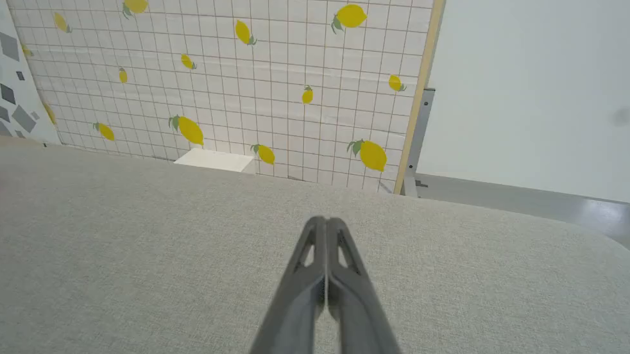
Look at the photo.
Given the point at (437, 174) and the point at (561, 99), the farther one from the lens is the point at (437, 174).
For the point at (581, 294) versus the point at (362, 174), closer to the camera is the point at (581, 294).
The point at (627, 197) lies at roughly 1002 mm from the camera.
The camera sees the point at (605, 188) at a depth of 1004 mm.
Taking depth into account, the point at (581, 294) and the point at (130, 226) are 470 mm apart.
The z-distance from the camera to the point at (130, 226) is 343 mm.
